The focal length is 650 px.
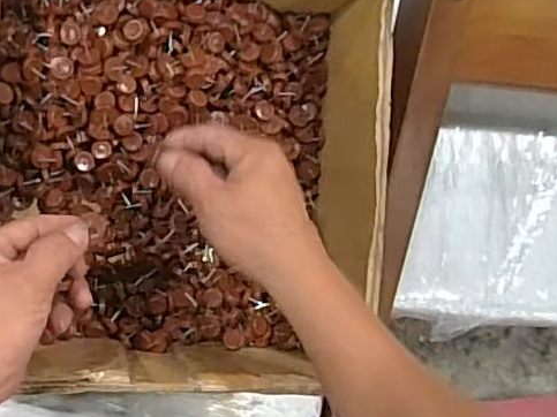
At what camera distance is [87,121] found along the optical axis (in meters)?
0.493

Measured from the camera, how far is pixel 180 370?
1.506 feet

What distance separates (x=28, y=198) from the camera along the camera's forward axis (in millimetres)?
499

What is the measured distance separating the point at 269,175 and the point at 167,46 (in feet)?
0.555

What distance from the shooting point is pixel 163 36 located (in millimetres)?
501

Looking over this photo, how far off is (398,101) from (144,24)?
0.655 feet

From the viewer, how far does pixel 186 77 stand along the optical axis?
19.69 inches

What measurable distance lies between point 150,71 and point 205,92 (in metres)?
0.048

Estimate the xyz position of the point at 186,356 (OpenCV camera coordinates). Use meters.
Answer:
(-0.073, 0.116, 0.499)

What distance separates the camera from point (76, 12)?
476 mm

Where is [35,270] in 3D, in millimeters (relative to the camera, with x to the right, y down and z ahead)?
(-132, 33, 332)

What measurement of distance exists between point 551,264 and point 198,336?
35.1cm

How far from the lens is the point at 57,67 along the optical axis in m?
0.477

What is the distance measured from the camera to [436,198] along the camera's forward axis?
629 mm

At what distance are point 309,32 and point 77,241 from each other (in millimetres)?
291

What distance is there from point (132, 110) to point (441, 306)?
1.124 ft

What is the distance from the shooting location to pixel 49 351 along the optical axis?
450 mm

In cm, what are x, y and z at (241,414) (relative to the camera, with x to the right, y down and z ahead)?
(-3.5, 18.2, 56.9)
